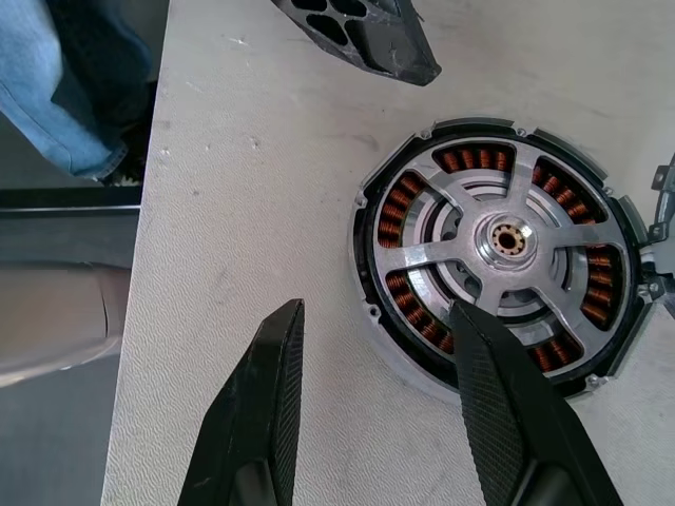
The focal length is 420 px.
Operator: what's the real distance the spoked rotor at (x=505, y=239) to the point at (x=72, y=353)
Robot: 0.313 m
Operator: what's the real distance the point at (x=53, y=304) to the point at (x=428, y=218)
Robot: 0.280 m
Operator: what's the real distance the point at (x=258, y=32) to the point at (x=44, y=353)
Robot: 0.253 m
